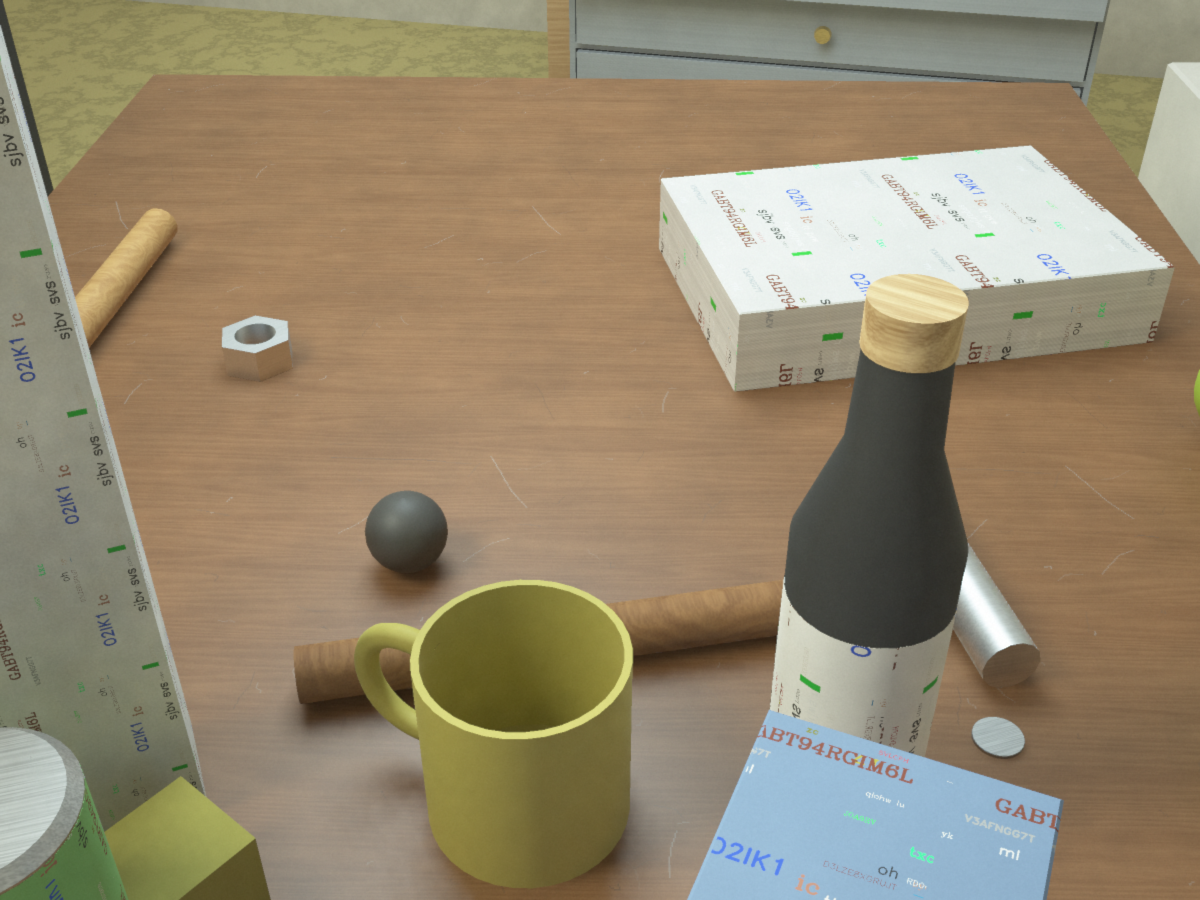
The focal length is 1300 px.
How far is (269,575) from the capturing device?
2.080ft

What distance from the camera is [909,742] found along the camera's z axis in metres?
0.47

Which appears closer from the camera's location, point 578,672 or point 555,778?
point 555,778

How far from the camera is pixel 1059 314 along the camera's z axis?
2.556 ft

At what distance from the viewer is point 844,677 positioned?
443 millimetres

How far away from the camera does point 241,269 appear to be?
887 millimetres

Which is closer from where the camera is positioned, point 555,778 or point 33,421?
point 33,421

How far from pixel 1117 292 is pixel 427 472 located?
0.42 meters

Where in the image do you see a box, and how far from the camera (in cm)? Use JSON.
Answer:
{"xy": [873, 220], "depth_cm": 82.6}

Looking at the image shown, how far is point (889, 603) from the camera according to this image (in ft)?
1.38

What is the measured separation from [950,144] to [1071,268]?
0.32m

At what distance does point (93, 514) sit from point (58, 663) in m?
0.06

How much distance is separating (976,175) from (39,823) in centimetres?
72.1

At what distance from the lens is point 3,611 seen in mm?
430

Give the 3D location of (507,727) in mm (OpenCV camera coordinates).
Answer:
(-39, 117, 550)

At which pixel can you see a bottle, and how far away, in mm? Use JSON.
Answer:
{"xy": [880, 534], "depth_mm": 413}

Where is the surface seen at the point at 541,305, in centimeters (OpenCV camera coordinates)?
(-3.8, -9.4, 84.7)

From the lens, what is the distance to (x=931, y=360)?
1.257 ft

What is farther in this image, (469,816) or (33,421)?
(469,816)
